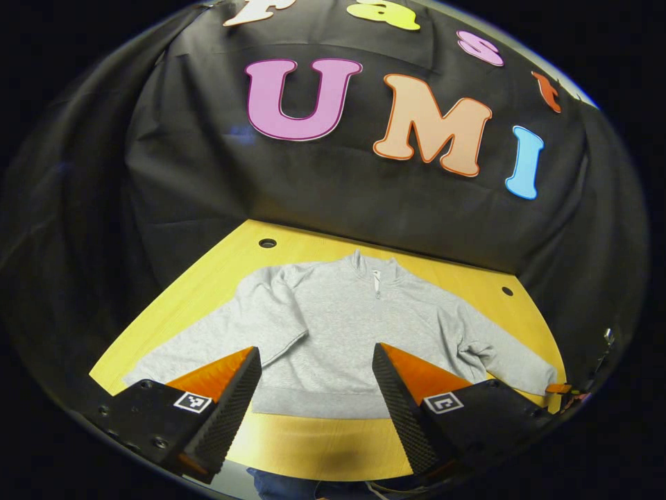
Could you tell me how far apart point (336, 194) and point (180, 266) really are? 63.2cm
Could you tell me how far apart point (384, 362) and point (302, 92) really are? 63.5cm
Could you tell me how far apart point (402, 279) and point (462, 154) really are? 42.9cm
